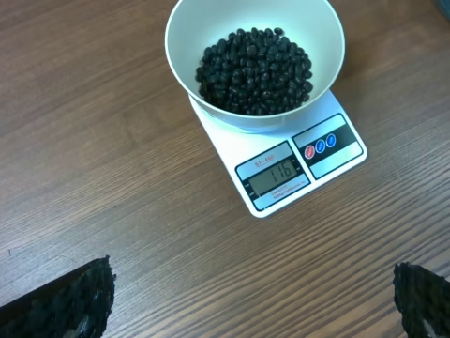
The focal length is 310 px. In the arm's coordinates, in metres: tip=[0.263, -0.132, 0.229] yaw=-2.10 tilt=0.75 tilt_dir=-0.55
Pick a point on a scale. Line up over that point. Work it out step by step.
Scale: at (282, 162)
Spot straight below the gripper: (255, 265)
Error right in the picture ≈ 0.027 m
Error up in the picture ≈ 0.108 m
Picture right, in the arm's axes = (cos(yaw), sin(yaw)) = (cos(-2.10), sin(-2.10)) = (-0.505, -0.863)
Picture up, in the arm's axes = (-sin(yaw), cos(yaw)) = (0.863, -0.505)
Move = error right · picture right + error up · picture up = 0.027 · (-0.505, -0.863) + 0.108 · (0.863, -0.505) = (0.080, -0.078) m
Goal = tip + move = (0.263, -0.132) + (0.080, -0.078) = (0.343, -0.210) m
Distance to move = √(0.080² + (-0.078)²) = 0.112 m
Lined up before moving (within 0.02 m)? 0.112 ≥ 0.02, so no
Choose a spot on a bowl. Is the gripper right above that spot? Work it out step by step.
Bowl: at (202, 19)
Spot straight below the gripper: (255, 265)
Error right in the picture ≈ -0.061 m
Error up in the picture ≈ 0.247 m
Picture right, in the arm's axes = (cos(yaw), sin(yaw)) = (cos(-2.10), sin(-2.10)) = (-0.505, -0.863)
Picture up, in the arm's axes = (-sin(yaw), cos(yaw)) = (0.863, -0.505)
Move = error right · picture right + error up · picture up = -0.061 · (-0.505, -0.863) + 0.247 · (0.863, -0.505) = (0.244, -0.072) m
Goal = tip + move = (0.263, -0.132) + (0.244, -0.072) = (0.507, -0.204) m
Distance to move = √(0.244² + (-0.072)²) = 0.254 m
Lined up (within 0.02 m)? 0.254 ≥ 0.02, so no
